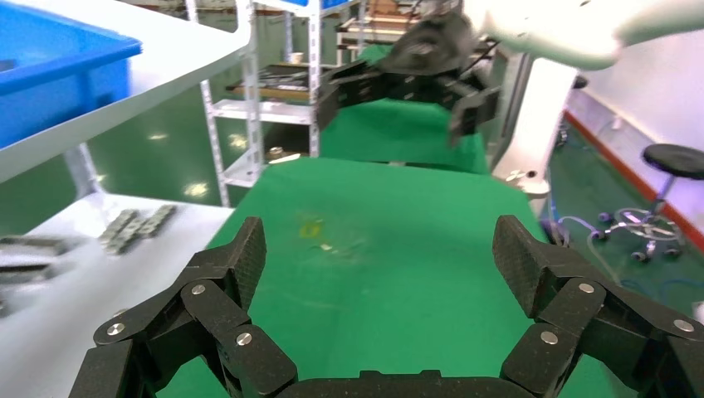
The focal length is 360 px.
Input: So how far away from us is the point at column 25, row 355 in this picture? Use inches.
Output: About 20.5in.
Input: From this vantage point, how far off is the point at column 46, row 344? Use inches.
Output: Estimated at 21.1in.
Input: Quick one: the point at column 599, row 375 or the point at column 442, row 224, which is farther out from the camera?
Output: The point at column 442, row 224 is the more distant one.
